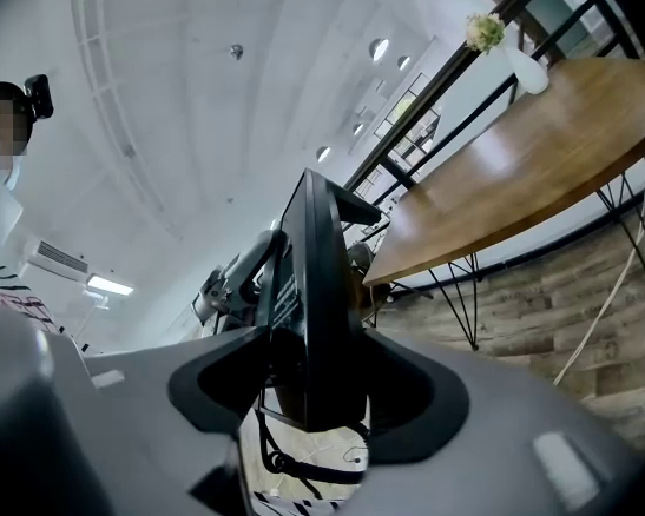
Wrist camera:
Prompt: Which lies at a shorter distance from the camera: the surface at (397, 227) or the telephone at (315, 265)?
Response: telephone at (315, 265)

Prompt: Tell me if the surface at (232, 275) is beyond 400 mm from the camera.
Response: Nope.

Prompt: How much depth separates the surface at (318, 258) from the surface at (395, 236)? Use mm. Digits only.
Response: 799

